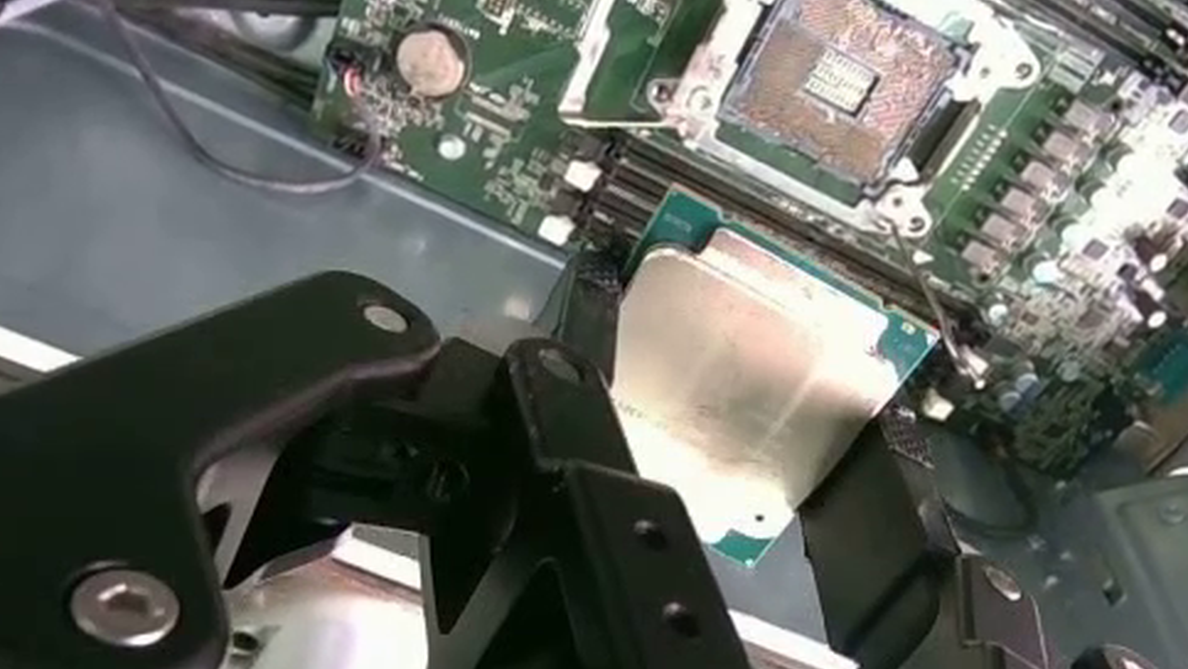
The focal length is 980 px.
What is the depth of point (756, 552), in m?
0.163
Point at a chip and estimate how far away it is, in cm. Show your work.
Location: (844, 75)
Opposite edges: (759, 37), (921, 125)
Size in pixels = sqrt((921 - 759)^2 + (125 - 37)^2) = 184 px
Real size ≈ 5.7 cm
Distance from the camera = focal length * real size / size in pixels = 980 * 5.7 / 184 = 30.4 cm
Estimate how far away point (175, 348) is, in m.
0.086
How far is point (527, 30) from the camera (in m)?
0.291
